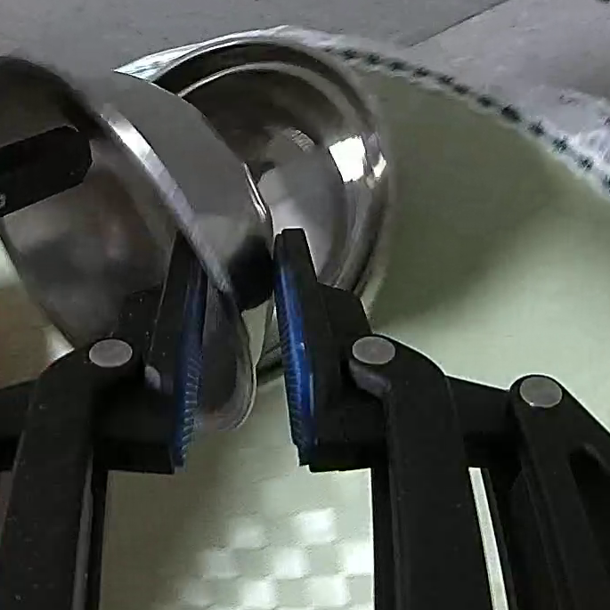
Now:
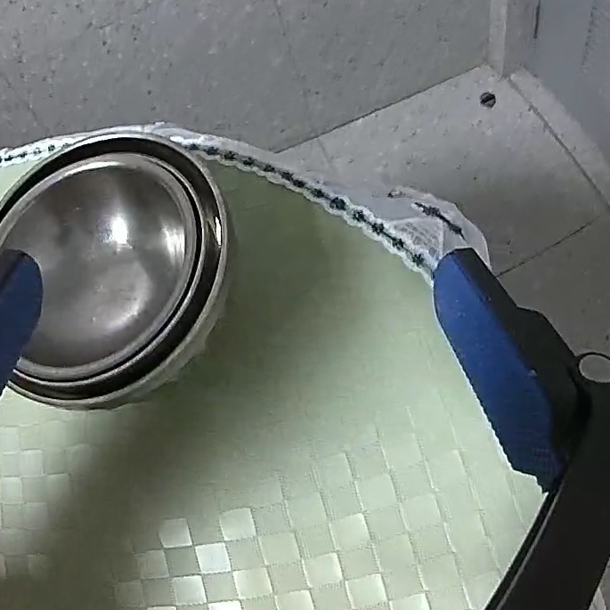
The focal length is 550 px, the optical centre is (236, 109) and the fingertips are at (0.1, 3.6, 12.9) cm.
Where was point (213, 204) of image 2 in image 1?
[366, 116]
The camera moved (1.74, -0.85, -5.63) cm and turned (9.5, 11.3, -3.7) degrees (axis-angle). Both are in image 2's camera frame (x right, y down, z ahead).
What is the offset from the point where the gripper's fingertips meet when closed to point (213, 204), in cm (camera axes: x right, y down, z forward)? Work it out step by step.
Same point in image 1: (366, 116)
Lens distortion: small
Without the rotation = (366, 116) rotated by (-9.5, -11.3, 3.7) degrees = (253, 212)
Parallax in x = 253 - 213 = 40 px
Pixels from centre = 253 - 236 = 17 px
Depth = (focal length * move right - pixels from centre * move ahead) / parallax = (550 * 1.74 - 17 * (-5.63)) / 40 = (957 - (-95.71)) / 40 = 1052.71 / 40 = 26.3 cm
Right of the camera = (x - centre x) * depth / focal length = (213 - 236) * 26.3 / 550 = -1.1 cm
Down from the camera = (y - centre y) * depth / focal length = (204 - 109) * 26.3 / 550 = 4.5 cm
From the fingertips = (right, down, depth) - fingertips = (-1.1, 4.5, 26.3) - (0.1, 3.6, 12.9) = (-1.2, 0.9, 13.4) cm
Would closing now pinch that exact spot? no
